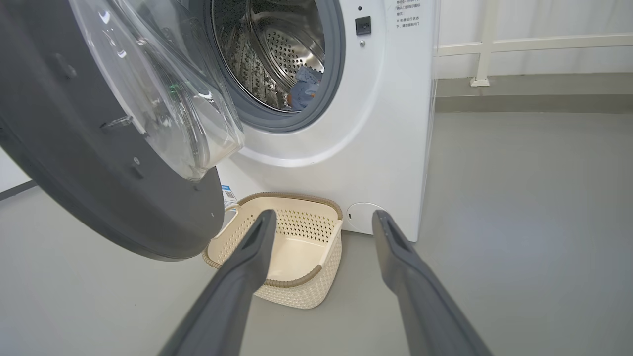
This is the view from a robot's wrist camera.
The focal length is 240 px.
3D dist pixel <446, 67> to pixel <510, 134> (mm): 387
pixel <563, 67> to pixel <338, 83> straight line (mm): 1125
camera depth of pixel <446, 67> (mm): 1023
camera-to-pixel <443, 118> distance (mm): 1001
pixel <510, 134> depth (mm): 843
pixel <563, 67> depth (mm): 923
